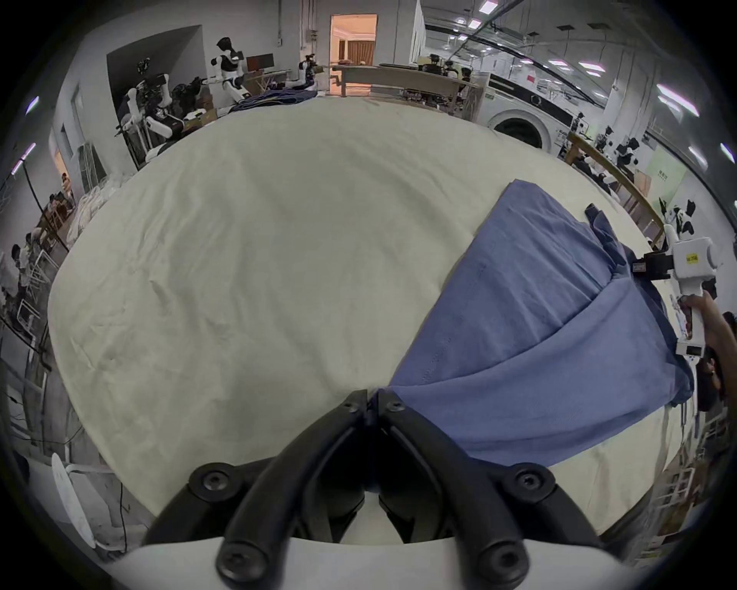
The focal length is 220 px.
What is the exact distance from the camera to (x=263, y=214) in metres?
0.188

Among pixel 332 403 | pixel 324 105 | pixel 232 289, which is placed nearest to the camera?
pixel 332 403

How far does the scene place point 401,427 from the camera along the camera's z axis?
0.304ft

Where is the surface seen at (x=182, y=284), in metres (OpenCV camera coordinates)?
(-0.157, -0.010, 0.142)

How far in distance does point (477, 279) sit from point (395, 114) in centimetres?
57.3

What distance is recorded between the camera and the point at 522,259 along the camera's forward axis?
184mm

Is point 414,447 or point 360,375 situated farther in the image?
point 360,375

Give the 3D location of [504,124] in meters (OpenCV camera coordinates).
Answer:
(0.785, -0.991, 0.843)

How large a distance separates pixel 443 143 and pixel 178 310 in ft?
1.565

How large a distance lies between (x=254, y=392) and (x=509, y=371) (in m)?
0.183

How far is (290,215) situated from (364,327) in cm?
12.9

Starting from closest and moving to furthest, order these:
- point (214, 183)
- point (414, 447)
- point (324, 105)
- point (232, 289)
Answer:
point (414, 447)
point (232, 289)
point (214, 183)
point (324, 105)

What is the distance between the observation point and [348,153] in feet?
0.882

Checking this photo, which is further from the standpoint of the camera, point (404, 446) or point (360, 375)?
point (360, 375)

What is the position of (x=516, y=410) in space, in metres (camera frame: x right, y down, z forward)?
(0.118, 0.091, 0.132)

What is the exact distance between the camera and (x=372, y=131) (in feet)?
1.125

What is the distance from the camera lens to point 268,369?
121 mm

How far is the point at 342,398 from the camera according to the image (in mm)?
118

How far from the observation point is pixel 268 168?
0.239 meters

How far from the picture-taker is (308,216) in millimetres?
190

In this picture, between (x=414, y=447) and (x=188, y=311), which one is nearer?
(x=414, y=447)

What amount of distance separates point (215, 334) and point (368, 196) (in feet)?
0.618
